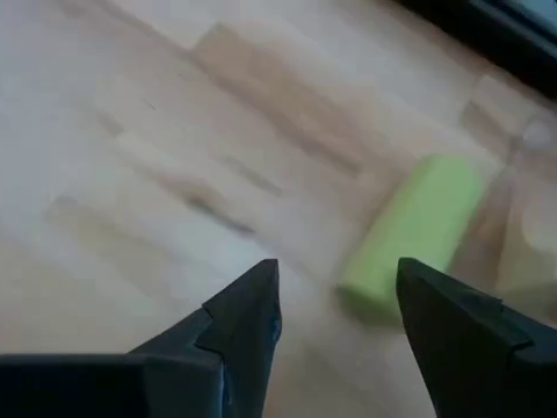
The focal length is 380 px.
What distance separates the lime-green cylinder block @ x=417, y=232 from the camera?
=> I'd say 13.0 cm.
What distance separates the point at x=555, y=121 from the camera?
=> I'd say 18.2 cm.
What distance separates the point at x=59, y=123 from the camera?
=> I'd say 15.0 cm.
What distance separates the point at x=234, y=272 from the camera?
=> I'd say 13.8 cm.
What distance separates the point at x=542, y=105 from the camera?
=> I'd say 18.4 cm.
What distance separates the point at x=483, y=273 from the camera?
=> I'd say 14.9 cm.
